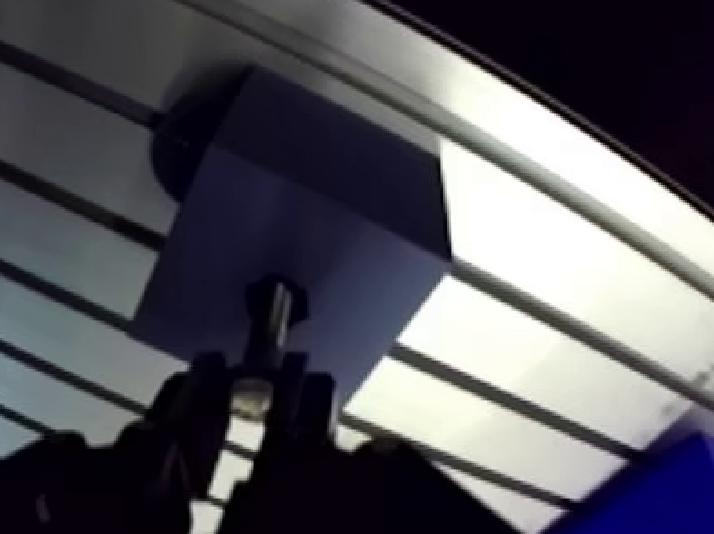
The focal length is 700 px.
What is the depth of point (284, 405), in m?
0.147
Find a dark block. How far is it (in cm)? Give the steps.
Pixel: (306, 191)
Opposite edges: (180, 205), (448, 264)
Apparent size = sqrt((448 - 180)^2 + (264 - 205)^2) = 274 px
Actual size ≈ 7.6 cm
Depth = focal length * actual size / apparent size = 700 * 7.6 / 274 = 19.4 cm
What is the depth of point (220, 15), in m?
0.223
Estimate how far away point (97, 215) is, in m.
0.270
